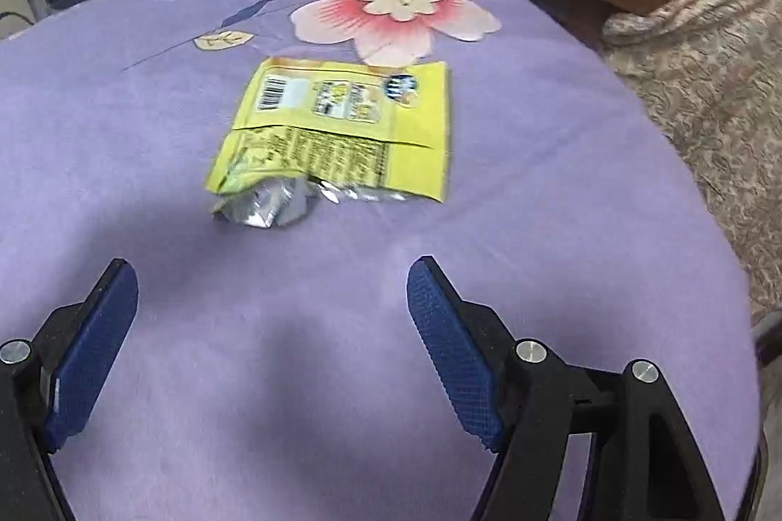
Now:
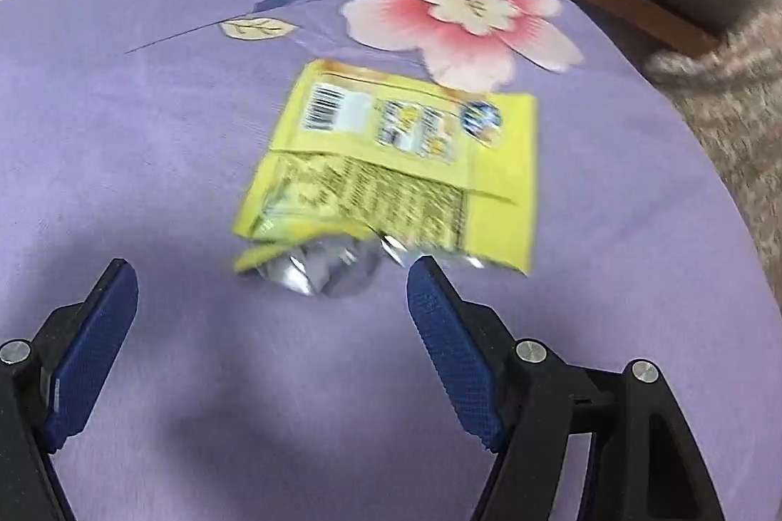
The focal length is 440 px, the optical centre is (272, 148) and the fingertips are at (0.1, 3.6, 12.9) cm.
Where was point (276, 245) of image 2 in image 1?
[236, 194]
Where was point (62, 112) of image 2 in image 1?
[71, 123]
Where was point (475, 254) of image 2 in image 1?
[396, 189]
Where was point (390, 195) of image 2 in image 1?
[323, 151]
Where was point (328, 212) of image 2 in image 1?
[272, 165]
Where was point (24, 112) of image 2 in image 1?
[39, 127]
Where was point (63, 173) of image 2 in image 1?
[75, 169]
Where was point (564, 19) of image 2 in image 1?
out of view
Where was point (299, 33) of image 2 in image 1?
[256, 39]
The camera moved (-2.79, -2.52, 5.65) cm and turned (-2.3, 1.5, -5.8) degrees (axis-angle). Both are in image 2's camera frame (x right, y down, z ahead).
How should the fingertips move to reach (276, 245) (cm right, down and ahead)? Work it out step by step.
In image 1: (236, 194)
Lens distortion: small
Corrected for the turn = (236, 194) rotated by (2.3, -1.5, 5.8) degrees = (221, 172)
Parallax in y = 172 − 245 = -73 px
Pixels from centre = 172 − 148 = 24 px
Depth = (focal length × move down − pixels from centre × move ahead) ÷ parallax = (440 × (-2.52) − 24 × 5.65) ÷ (-73) = (-1108.8 − 135.6) ÷ (-73) = -1244.4 ÷ (-73) = 17.0 cm
Right of the camera = (x − centre x) × depth ÷ focal length = (276 − 272) × 17.0 ÷ 440 = 0.2 cm
Down from the camera = (y − centre y) × depth ÷ focal length = (245 − 148) × 17.0 ÷ 440 = 3.7 cm
From the fingertips = (right, down, depth) − fingertips = (0.2, 3.7, 17.0) − (0.1, 3.6, 12.9) = (0.1, 0.1, 4.1) cm
Would closing now pinch that exact spot? no
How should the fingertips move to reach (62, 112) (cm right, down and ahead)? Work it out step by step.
In image 1: (71, 123)
Lens distortion: too large to triangulate
Depth by eye ≈ 23.9 cm
Right of the camera ≈ -12.5 cm
Down from the camera ≈ -2.1 cm
From the fingertips = (right, down, depth) − fingertips = (-12.5, -2.1, 23.9) − (0.1, 3.6, 12.9) = (-12.6, -5.7, 11.0) cm
Would closing now pinch that exact spot? no
